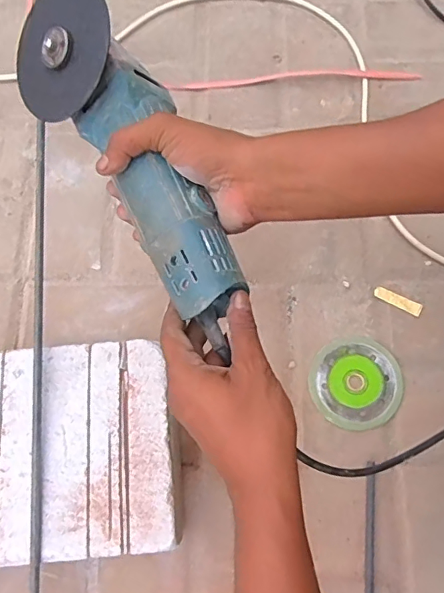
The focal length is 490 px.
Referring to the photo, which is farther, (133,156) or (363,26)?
(363,26)

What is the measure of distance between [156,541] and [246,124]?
50.7 cm

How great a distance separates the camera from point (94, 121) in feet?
1.270

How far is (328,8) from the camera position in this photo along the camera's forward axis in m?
0.715

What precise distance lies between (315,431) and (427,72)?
50.8cm

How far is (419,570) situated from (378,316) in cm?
27.5

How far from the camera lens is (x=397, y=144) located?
31.9cm

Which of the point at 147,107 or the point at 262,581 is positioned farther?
the point at 147,107

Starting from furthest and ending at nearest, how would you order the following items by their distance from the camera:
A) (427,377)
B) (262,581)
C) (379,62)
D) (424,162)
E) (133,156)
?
(379,62) > (427,377) > (133,156) > (424,162) > (262,581)

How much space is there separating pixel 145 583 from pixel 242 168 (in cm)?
41.5

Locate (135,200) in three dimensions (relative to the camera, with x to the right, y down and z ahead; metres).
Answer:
(-0.062, -0.069, 0.363)

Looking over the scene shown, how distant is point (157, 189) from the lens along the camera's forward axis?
0.356m

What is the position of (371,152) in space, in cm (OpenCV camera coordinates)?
(9.8, -9.3, 31.9)

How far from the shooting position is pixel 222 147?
0.332 metres

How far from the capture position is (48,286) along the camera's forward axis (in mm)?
597

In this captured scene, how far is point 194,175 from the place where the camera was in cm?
35.1

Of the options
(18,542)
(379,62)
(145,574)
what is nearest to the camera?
(18,542)

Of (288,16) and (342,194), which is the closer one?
(342,194)

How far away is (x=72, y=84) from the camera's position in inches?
14.63

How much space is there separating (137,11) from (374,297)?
0.530 m

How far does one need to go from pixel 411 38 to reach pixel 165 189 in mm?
533

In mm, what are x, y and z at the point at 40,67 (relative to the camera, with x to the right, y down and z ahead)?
(-137, -173, 389)

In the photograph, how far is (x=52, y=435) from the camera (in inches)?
18.23
